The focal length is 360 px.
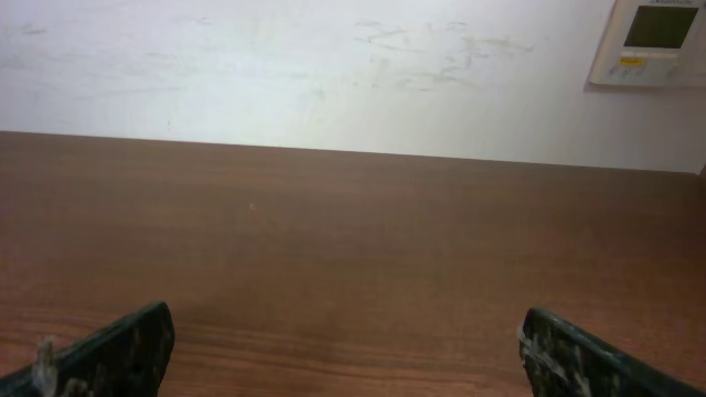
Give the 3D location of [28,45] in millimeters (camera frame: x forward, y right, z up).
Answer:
(572, -519, 243)

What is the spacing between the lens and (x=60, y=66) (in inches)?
23.02

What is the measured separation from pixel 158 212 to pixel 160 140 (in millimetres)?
253

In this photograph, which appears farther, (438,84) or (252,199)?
(438,84)

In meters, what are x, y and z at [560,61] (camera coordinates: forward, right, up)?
(0.542, 0.322, 0.207)

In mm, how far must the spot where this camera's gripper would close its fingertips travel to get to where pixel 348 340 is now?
213

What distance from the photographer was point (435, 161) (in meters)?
0.609

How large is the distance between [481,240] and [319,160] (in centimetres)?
29.0

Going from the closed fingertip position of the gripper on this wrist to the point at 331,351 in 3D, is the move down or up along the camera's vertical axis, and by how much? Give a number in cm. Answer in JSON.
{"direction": "down", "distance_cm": 8.7}

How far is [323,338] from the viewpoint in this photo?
0.293 meters

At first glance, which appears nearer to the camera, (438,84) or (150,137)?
(438,84)

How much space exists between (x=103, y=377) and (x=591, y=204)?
0.587 m

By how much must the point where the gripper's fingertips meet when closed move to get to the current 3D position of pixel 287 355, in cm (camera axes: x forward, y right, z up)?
(18.2, -4.9, -8.8)

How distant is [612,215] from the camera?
483 mm

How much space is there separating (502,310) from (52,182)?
0.590m

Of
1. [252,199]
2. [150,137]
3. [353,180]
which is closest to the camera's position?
[252,199]

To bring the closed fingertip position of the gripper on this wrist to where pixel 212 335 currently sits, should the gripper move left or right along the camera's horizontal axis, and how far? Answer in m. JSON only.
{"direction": "left", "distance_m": 0.112}

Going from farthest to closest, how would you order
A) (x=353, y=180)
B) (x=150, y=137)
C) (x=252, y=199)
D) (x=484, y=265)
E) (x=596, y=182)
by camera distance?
(x=150, y=137)
(x=596, y=182)
(x=353, y=180)
(x=252, y=199)
(x=484, y=265)

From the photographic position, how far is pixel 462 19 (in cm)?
52.2

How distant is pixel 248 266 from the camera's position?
0.363 m

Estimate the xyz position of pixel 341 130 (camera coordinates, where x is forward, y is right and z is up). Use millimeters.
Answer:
(613, -15, 113)

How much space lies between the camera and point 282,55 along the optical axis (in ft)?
1.834

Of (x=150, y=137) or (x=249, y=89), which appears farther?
(x=150, y=137)

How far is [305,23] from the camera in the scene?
53.6cm

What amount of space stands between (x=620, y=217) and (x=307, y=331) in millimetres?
447

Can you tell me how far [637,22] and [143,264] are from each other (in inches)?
27.66

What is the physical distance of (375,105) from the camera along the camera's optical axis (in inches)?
23.20
